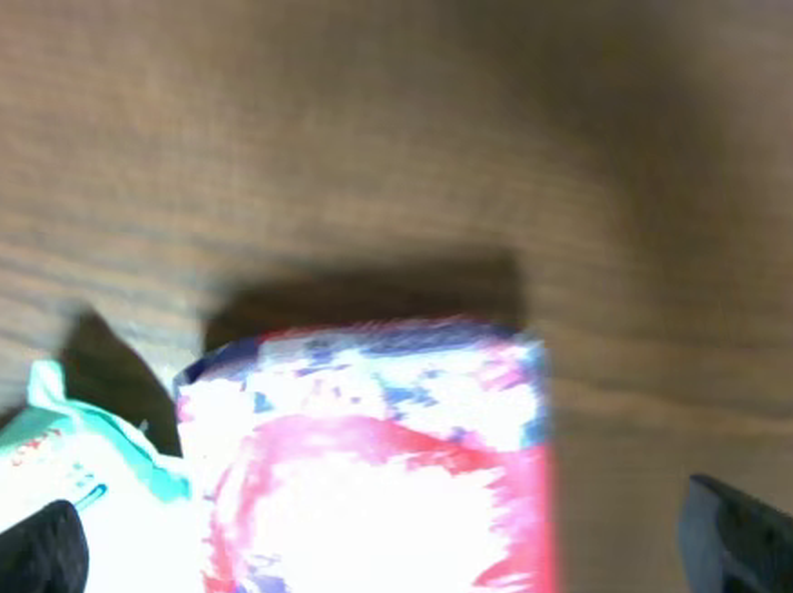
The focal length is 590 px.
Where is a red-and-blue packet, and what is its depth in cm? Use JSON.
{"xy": [363, 428], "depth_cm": 18.7}
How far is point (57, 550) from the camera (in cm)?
8.5
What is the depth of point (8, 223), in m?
0.220
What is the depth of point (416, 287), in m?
0.251
